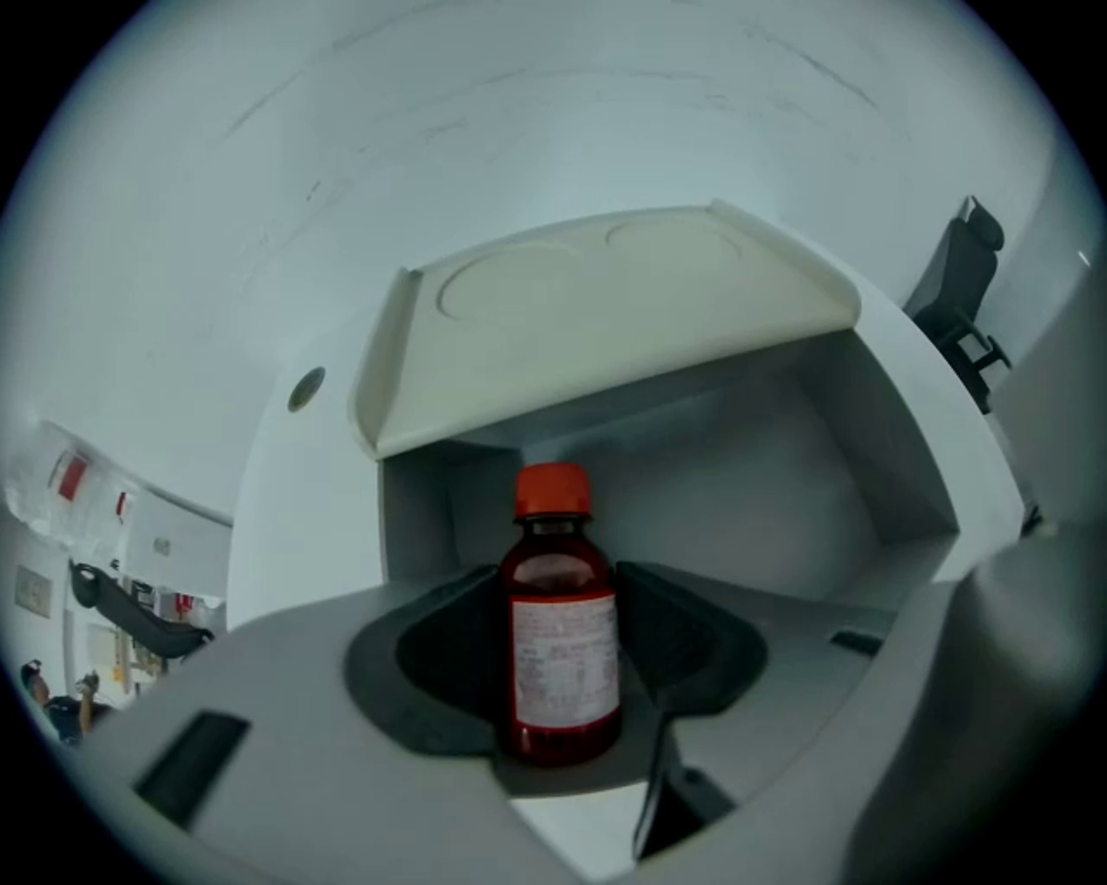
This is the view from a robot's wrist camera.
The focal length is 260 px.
Could you tell me the width of the red cap at (556, 486), in centimeters?
1.8
Estimate the actual length of the red cap at (556, 486). (Unit: centimeters)
2.8
What's the distance to the bottle at (556, 576) from the camera position, in centimeters?
8.2
